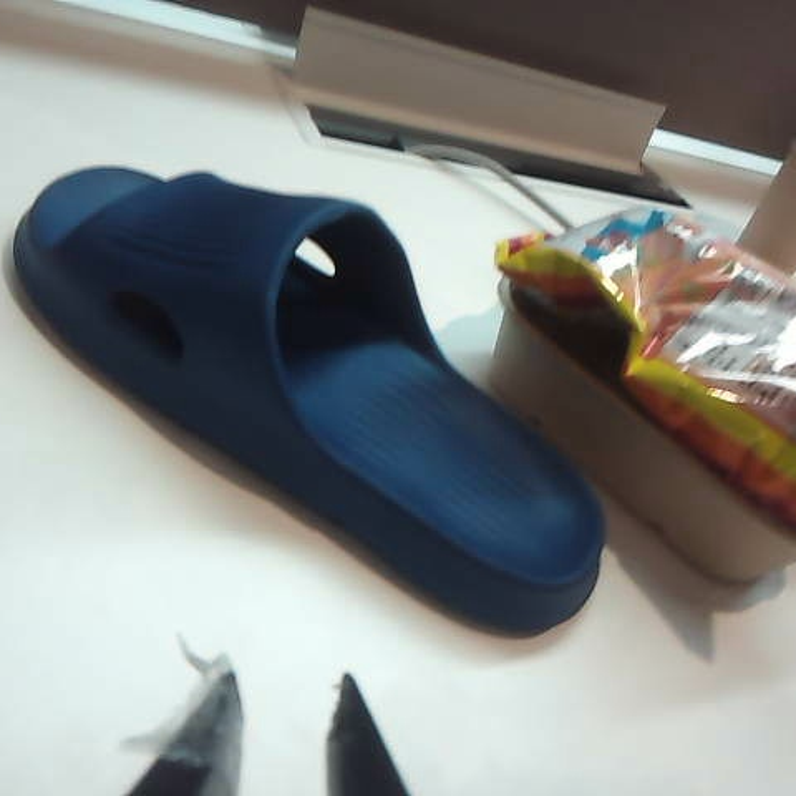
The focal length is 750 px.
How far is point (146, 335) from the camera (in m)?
0.271
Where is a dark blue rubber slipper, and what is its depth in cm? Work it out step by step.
Position in the image: (314, 373)
Opposite edges: (66, 177), (600, 541)
Size in pixels = sqrt((600 - 66)^2 + (541 - 177)^2) = 646 px
True size ≈ 26.6 cm
Depth = focal length * true size / size in pixels = 750 * 26.6 / 646 = 30.9 cm
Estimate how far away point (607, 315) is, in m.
0.300
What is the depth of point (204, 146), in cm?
46.4
